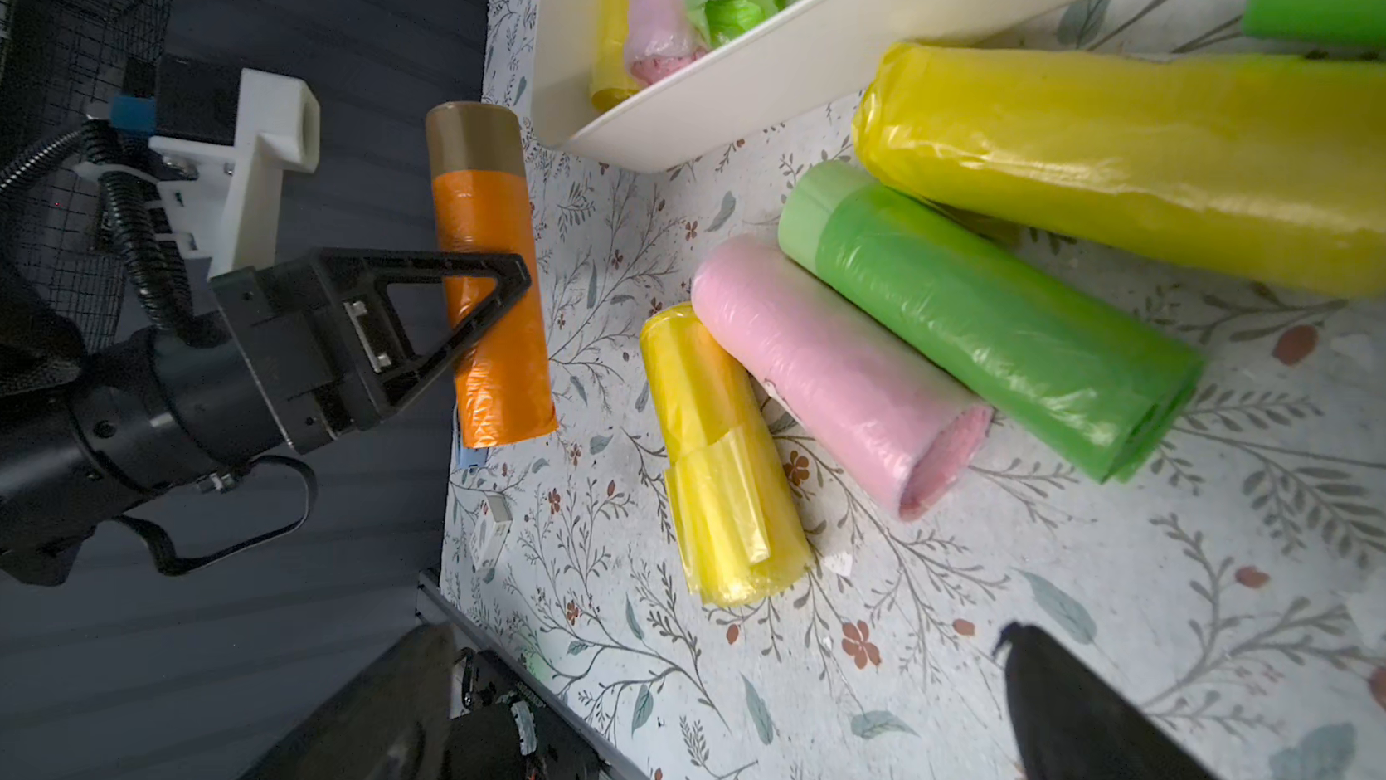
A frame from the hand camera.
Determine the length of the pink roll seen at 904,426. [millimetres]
135 mm
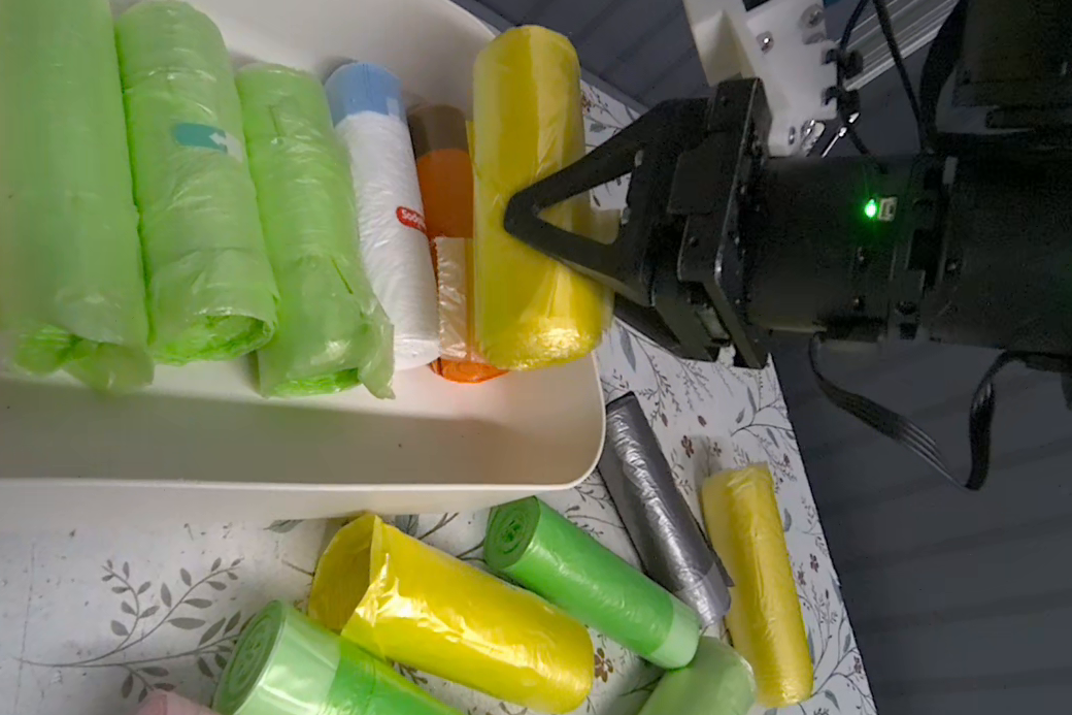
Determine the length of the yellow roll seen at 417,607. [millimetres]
143 mm
